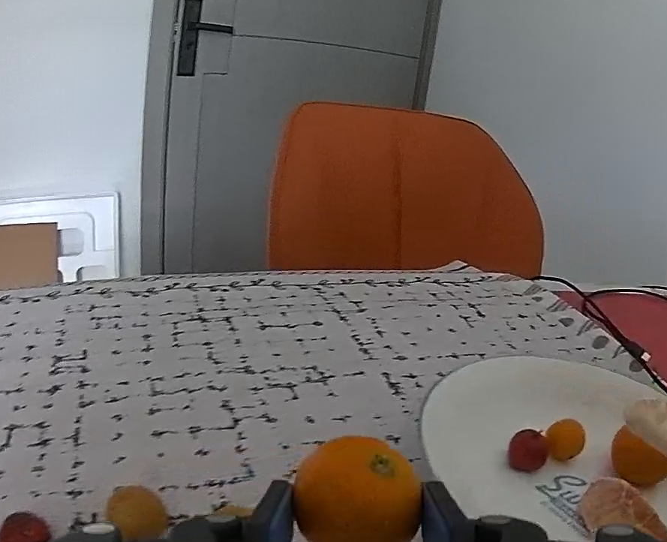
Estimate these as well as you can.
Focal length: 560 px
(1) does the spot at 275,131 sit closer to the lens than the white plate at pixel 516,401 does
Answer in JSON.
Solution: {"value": false}
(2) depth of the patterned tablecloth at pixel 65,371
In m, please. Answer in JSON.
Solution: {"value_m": 0.336}
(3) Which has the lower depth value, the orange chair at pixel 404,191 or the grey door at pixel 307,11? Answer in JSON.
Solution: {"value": "orange chair"}
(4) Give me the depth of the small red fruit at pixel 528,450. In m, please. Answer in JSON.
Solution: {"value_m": 0.282}
